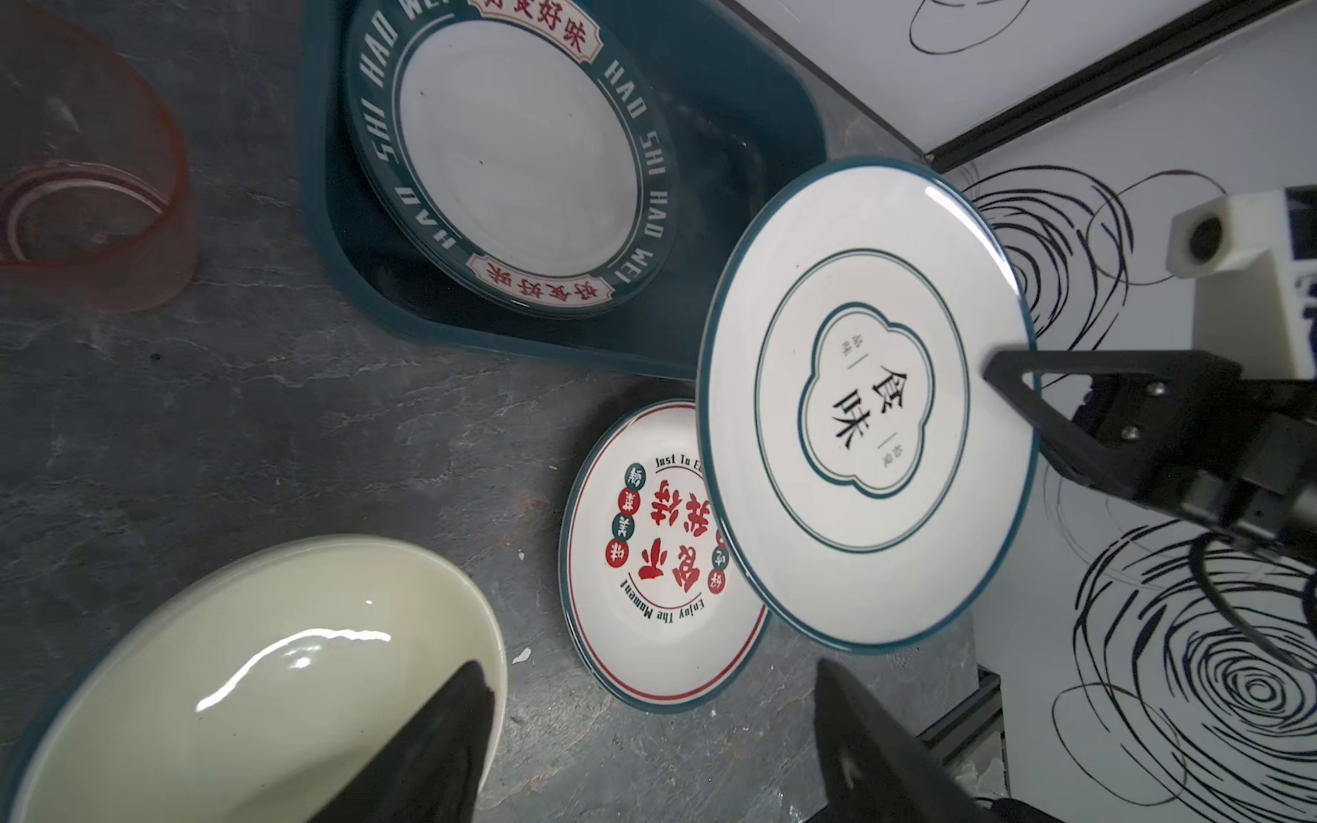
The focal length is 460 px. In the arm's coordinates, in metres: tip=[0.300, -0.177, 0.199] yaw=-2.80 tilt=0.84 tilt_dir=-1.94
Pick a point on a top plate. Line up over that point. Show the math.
Top plate: pixel (509, 129)
Going straight down, the gripper lands at: (495, 596)
Offset right in the image ≈ 0.025 m
Offset up in the image ≈ 0.240 m
Image right, in the arm's axes = (cos(yaw), sin(yaw)) = (cos(-2.80), sin(-2.80)) = (-0.942, -0.335)
Image up, in the arm's axes = (-sin(yaw), cos(yaw)) = (0.335, -0.942)
Move = offset right · image right + offset up · image up = 0.025 · (-0.942, -0.335) + 0.240 · (0.335, -0.942) = (0.057, -0.234) m
Goal = tip + move = (0.300, -0.177) + (0.057, -0.234) = (0.357, -0.411) m
Distance to move = √(0.057² + (-0.234)²) = 0.241 m
Already lined up (within 0.02 m)? 0.241 ≥ 0.02, so no
